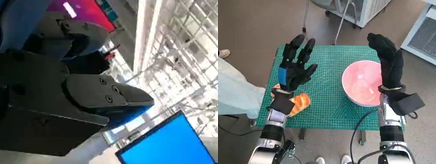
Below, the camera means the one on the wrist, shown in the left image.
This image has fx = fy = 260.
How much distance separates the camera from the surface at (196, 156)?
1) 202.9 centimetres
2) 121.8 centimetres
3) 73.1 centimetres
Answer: 2)
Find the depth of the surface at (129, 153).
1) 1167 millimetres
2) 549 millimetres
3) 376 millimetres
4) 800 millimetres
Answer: 1)
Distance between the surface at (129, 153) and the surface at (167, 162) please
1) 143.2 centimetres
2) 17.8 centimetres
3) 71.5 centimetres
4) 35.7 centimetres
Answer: 2)
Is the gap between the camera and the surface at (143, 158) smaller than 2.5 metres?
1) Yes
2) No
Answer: 1)
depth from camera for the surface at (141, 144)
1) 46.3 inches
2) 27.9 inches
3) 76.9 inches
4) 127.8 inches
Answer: 1)
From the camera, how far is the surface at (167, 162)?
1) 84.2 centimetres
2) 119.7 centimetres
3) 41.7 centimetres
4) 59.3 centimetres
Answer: 2)
